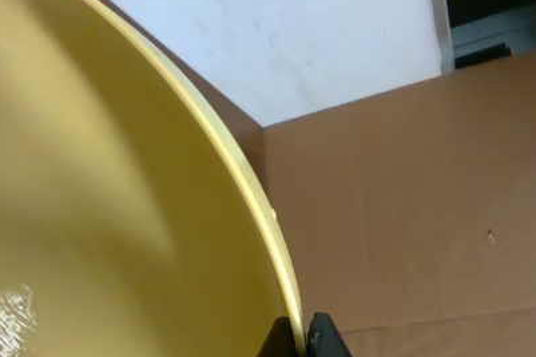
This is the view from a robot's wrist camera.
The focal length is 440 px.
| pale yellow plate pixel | <42, 219> |
